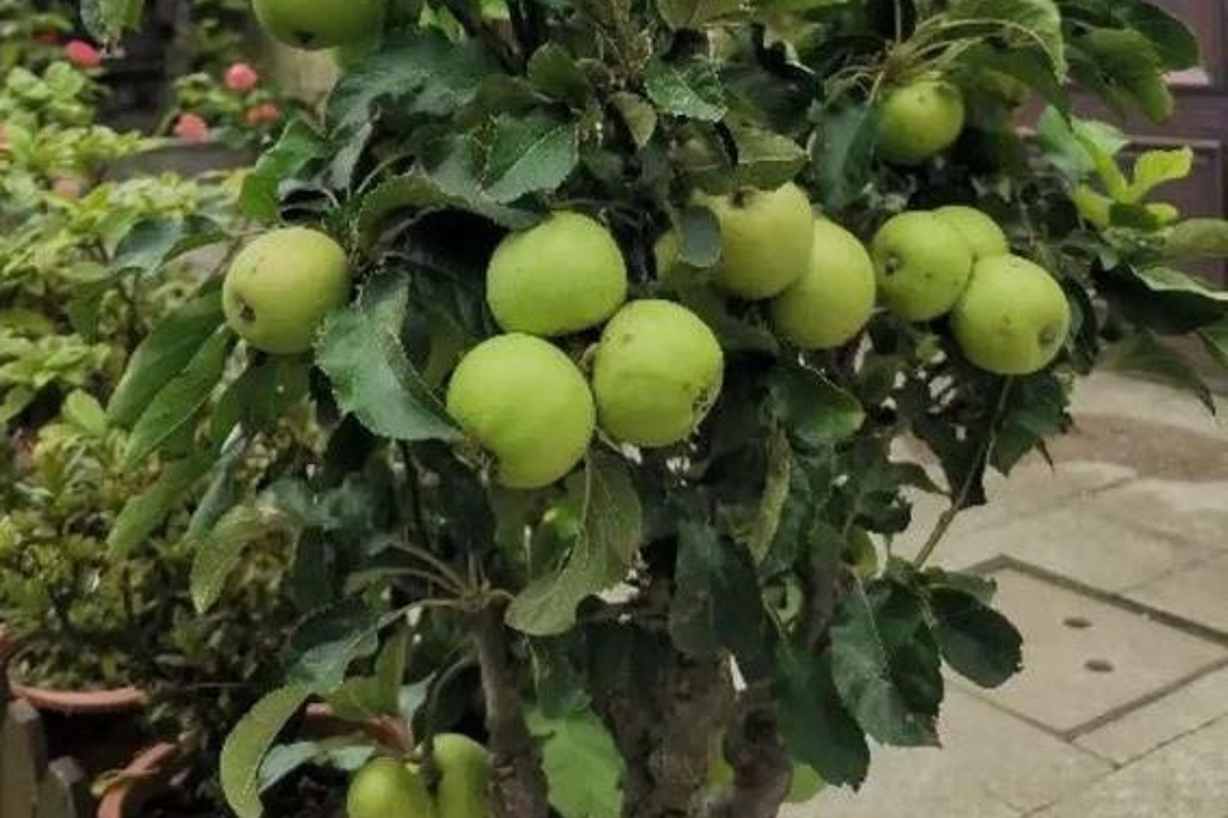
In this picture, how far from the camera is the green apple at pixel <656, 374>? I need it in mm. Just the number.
977
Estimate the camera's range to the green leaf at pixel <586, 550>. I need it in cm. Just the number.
101
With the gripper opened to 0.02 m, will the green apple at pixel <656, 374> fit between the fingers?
no
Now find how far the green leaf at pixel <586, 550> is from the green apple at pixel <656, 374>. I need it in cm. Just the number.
9
